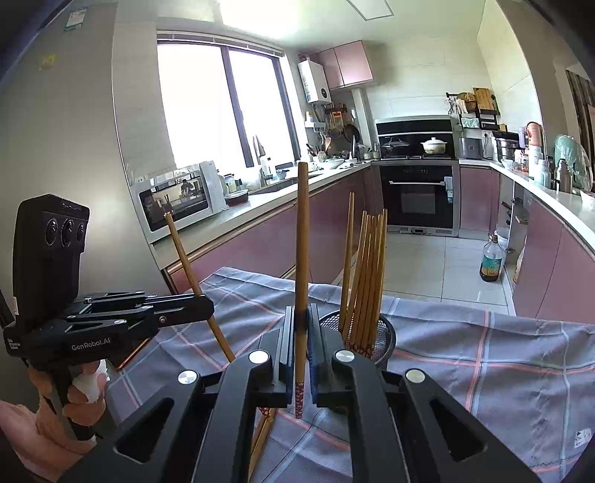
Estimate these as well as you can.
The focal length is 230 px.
The 3D distance between the spot at <423, 331> and the spot at <341, 133> comes to 270 cm.
The scene depth at the spot at <341, 133> is 244 cm.
Along the camera's viewing axis, the spot at <184, 126> is 122 cm out.
When the spot at <310, 142> and the spot at <430, 265> are compared by camera distance, the farther is the spot at <310, 142>.
Looking at the spot at <423, 331> and the spot at <164, 160>, what sits nearer the lens is the spot at <423, 331>.
In this image, the depth of the spot at <462, 136> is roughly 175 cm.
The vector from the spot at <310, 142> to the spot at <164, 160> has a length of 158 cm.
